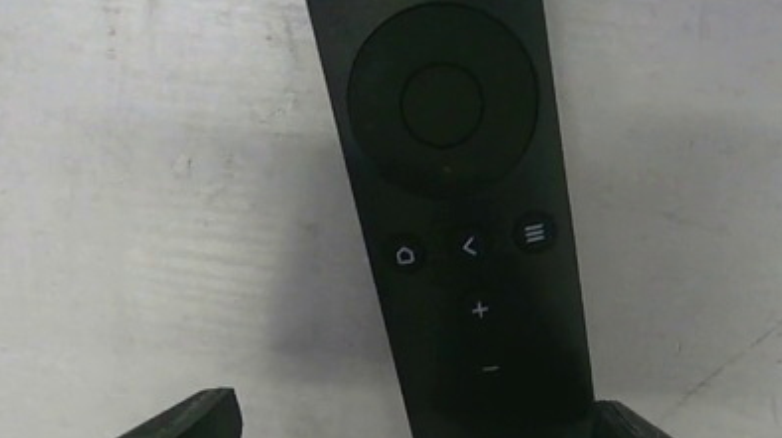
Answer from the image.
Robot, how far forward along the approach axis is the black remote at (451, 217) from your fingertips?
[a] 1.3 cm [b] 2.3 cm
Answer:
b
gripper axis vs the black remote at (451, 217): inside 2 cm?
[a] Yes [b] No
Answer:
b
